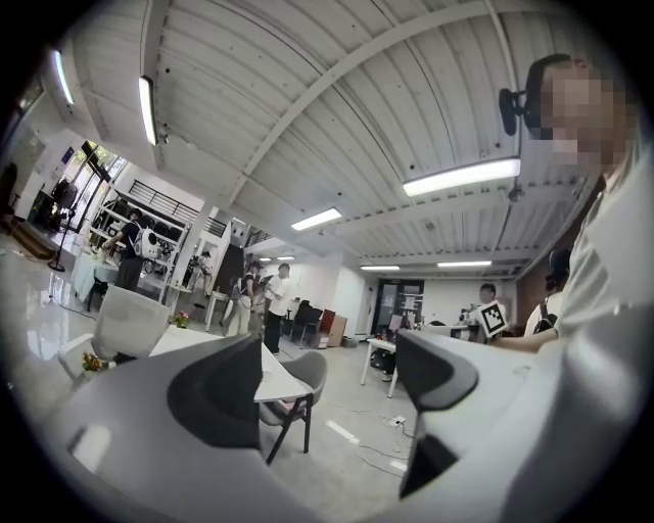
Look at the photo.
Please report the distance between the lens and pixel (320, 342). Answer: about 352.5cm
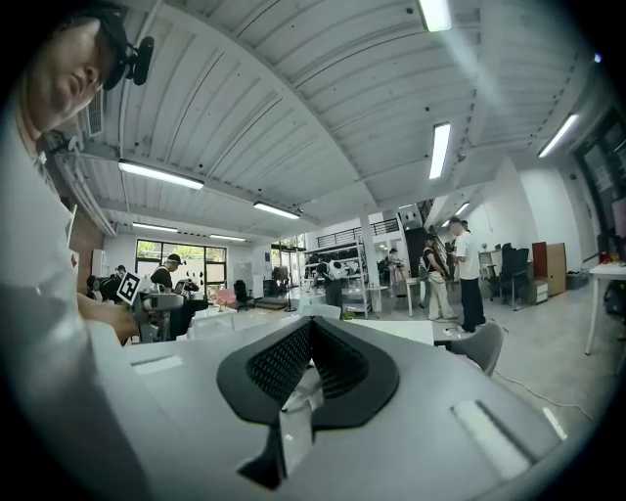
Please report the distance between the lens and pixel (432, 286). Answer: about 228.0cm
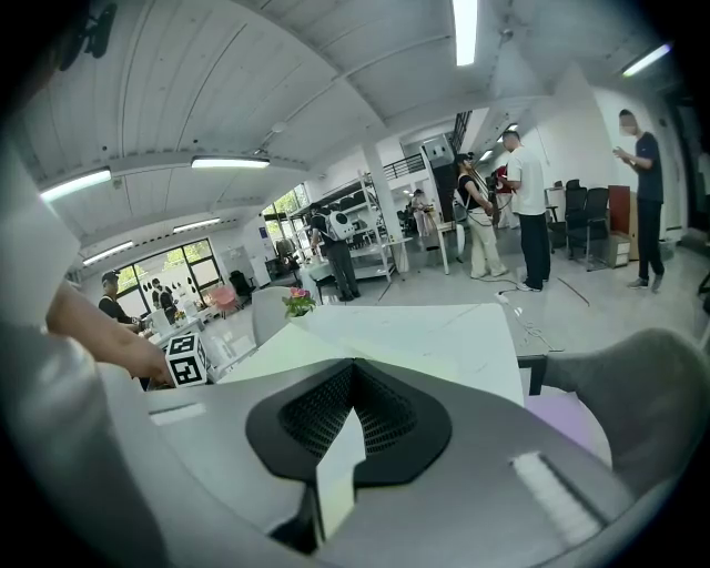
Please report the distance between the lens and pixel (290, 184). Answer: about 375.3cm
